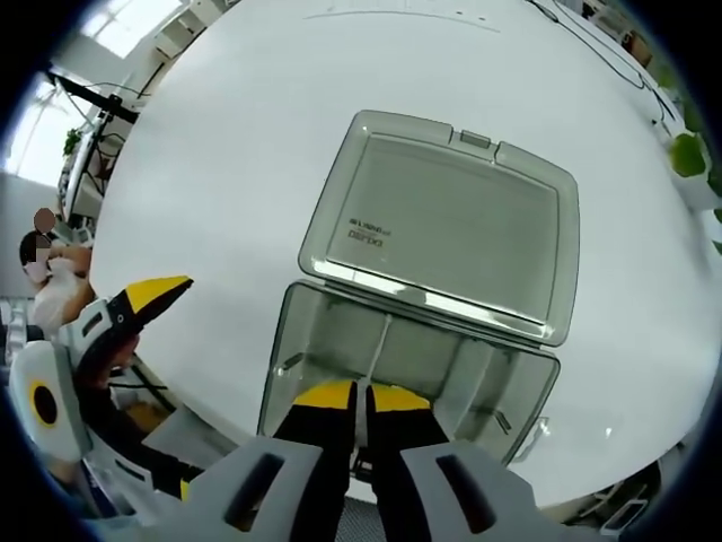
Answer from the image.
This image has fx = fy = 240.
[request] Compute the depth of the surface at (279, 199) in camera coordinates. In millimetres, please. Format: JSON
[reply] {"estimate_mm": 175}
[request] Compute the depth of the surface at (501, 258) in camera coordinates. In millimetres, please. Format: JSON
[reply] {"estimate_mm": 120}
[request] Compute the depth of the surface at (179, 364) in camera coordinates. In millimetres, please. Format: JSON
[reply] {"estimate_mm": 194}
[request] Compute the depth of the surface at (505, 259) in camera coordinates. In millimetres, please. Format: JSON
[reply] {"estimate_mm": 119}
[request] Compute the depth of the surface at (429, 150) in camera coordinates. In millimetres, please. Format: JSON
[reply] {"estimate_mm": 131}
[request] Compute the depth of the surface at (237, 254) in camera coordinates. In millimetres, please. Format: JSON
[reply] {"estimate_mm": 181}
